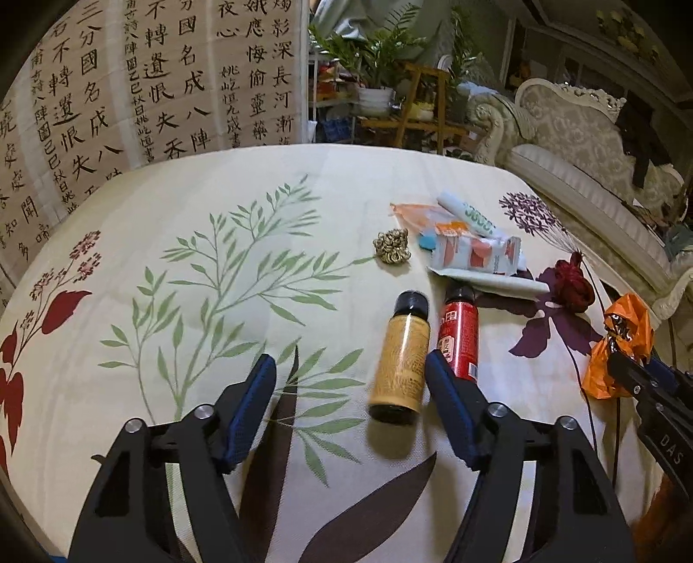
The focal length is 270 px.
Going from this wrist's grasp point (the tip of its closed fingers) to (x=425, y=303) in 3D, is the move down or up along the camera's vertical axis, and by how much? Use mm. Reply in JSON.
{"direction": "up", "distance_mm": 28}

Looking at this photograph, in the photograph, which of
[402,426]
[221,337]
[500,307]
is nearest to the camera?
[402,426]

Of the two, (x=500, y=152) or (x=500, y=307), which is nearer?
(x=500, y=307)

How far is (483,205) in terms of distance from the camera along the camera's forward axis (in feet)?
0.84

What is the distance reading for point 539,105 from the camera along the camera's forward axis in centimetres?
121.5

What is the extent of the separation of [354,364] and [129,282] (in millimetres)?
191

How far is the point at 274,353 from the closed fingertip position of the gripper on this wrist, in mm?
42

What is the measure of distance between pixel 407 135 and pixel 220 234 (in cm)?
119.4

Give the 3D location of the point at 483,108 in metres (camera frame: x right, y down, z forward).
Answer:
(0.762, -1.041, 1.110)

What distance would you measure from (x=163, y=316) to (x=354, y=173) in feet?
0.80

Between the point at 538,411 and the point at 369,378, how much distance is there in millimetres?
106

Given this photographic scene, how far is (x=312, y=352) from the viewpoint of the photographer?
0.14 m

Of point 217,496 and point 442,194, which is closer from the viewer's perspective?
point 217,496

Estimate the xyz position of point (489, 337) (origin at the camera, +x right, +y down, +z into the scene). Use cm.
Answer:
(8.8, 2.9, 14.9)

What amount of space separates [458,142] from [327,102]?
178.3cm

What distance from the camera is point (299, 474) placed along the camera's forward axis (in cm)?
9.8

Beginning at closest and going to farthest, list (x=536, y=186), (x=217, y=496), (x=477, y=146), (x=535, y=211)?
(x=217, y=496), (x=535, y=211), (x=536, y=186), (x=477, y=146)

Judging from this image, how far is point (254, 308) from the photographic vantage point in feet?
0.51

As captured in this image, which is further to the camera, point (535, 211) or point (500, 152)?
point (500, 152)

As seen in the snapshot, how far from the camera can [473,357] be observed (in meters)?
0.12

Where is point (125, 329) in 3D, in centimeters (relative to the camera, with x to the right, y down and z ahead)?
(-15.7, 2.7, 13.5)

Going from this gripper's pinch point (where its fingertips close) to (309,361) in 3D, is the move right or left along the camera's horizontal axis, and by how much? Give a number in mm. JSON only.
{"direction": "left", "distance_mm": 21}

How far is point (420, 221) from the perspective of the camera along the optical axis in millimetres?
220

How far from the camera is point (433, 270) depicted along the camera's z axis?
18.2cm

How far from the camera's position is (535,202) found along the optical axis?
0.911ft

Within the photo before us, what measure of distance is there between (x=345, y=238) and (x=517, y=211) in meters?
0.21

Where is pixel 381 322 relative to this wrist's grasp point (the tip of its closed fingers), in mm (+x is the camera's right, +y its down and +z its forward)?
(19, -16, 25)
